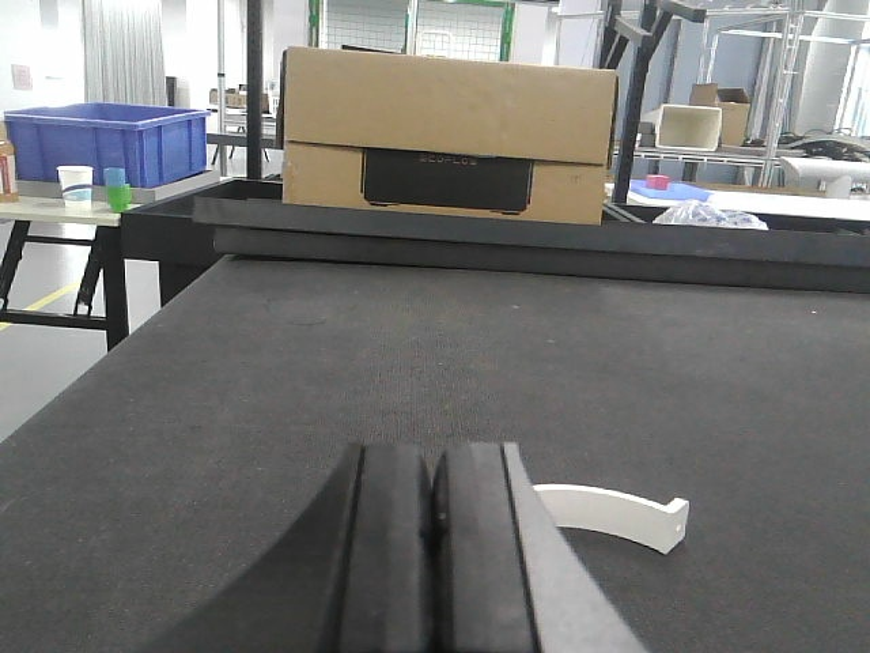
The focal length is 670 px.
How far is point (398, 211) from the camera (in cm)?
92.5
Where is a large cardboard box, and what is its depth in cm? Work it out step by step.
Location: (394, 132)
Opposite edges: (286, 124), (610, 149)
Span in pixels = sqrt((610 - 286)**2 + (149 - 124)**2) = 325 px
Physical span ~ 46.5 cm
Distance from the camera = focal length * physical span / span in pixels = 670 * 46.5 / 325 = 95.9 cm
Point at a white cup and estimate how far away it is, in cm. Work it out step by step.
Location: (76, 177)
Opposite edges: (75, 166), (75, 207)
Span in pixels = 207 - 166 = 41 px
Physical span ~ 8.2 cm
Distance from the camera = focal length * physical span / span in pixels = 670 * 8.2 / 41 = 134.0 cm
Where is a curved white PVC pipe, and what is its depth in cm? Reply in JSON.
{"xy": [632, 517], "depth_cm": 37.9}
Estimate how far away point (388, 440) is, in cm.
47.8
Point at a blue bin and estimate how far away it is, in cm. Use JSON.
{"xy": [152, 142], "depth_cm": 149.3}
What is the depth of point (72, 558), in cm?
34.2
